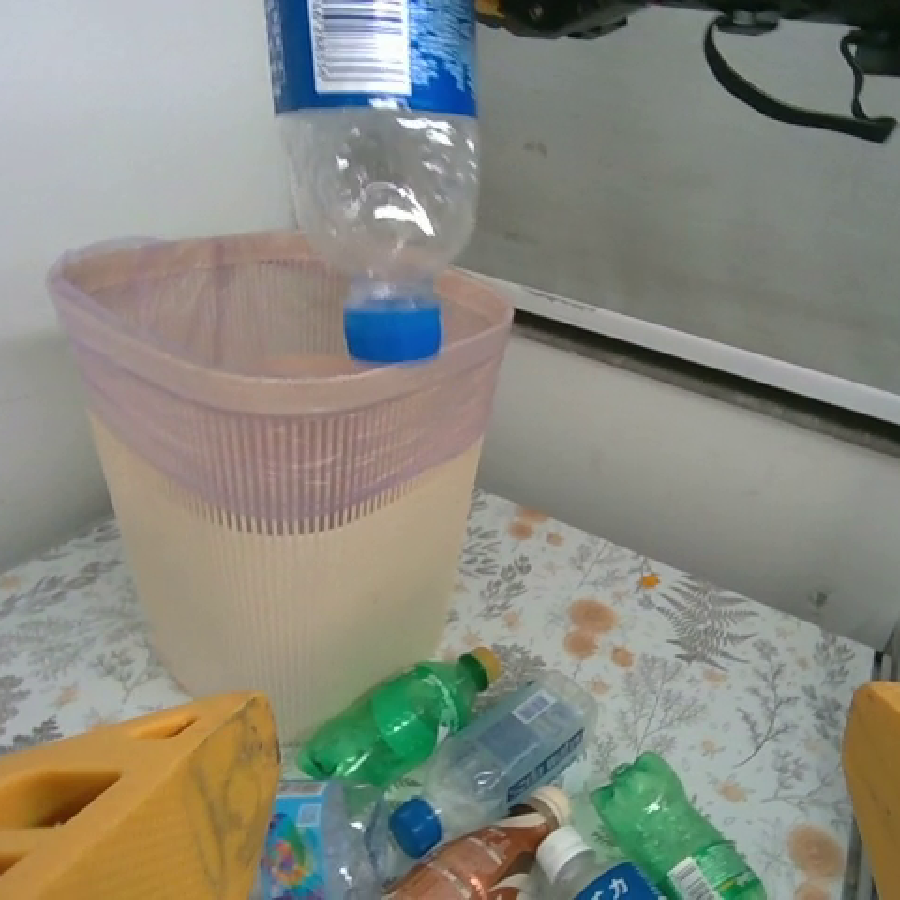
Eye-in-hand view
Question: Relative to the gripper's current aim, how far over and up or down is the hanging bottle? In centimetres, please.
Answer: Left: 5.1 cm / up: 5.5 cm.

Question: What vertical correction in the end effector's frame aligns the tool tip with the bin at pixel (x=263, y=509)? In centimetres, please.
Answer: Down: 13.4 cm.

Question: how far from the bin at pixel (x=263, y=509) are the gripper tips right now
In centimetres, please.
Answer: 35.4 cm.

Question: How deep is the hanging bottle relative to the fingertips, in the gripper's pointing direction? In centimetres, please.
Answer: 14.8 cm.

